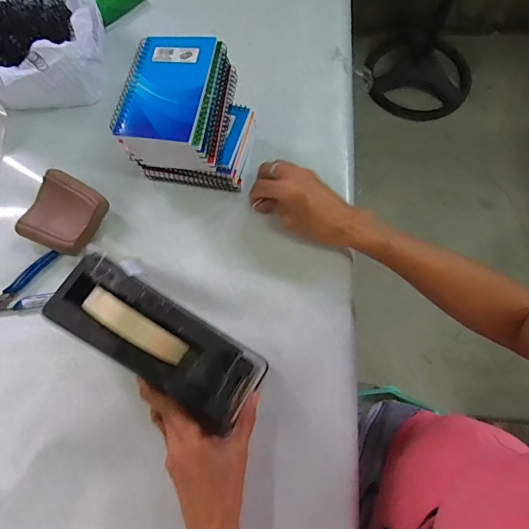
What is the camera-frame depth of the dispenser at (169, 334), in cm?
33.7
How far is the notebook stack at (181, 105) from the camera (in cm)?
43.5
